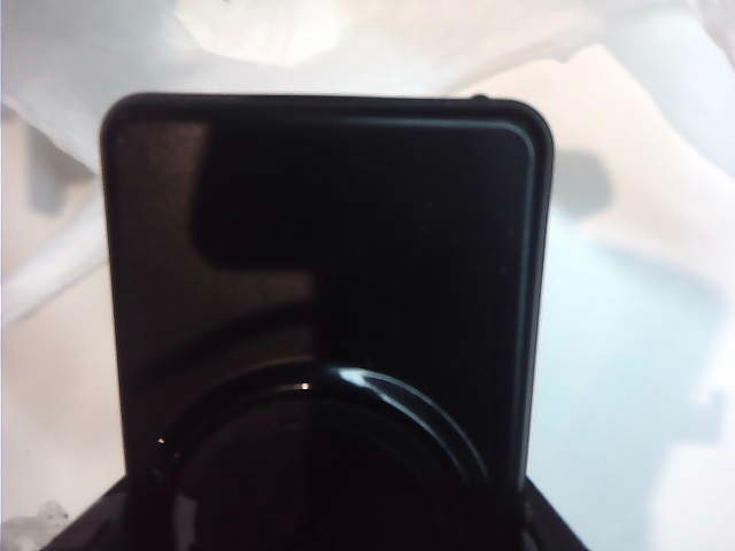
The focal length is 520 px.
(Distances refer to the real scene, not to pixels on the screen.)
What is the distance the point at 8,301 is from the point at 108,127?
0.223m

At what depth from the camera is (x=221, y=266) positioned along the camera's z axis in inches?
3.13

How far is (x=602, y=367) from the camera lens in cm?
21.0

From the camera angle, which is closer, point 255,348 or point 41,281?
point 255,348

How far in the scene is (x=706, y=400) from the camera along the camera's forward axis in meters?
0.204

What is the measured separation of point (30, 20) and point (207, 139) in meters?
0.250

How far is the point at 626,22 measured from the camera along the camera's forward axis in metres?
0.209

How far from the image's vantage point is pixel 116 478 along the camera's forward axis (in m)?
0.241

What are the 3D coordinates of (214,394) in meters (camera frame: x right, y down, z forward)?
(-0.025, 0.019, 0.082)

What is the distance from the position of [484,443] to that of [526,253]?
3.0 centimetres

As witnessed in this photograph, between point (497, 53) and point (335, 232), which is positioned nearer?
point (335, 232)

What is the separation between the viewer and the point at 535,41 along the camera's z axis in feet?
0.698

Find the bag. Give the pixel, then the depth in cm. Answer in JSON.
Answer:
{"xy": [691, 78], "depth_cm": 20.8}

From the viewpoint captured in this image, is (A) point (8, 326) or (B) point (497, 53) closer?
(B) point (497, 53)

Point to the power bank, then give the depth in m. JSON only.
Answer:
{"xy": [320, 276], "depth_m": 0.079}

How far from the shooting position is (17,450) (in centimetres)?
24.8

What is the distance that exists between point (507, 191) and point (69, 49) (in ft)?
0.847

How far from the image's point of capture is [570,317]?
0.698 ft

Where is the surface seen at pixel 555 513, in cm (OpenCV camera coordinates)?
(2.9, 3.9, 8.5)
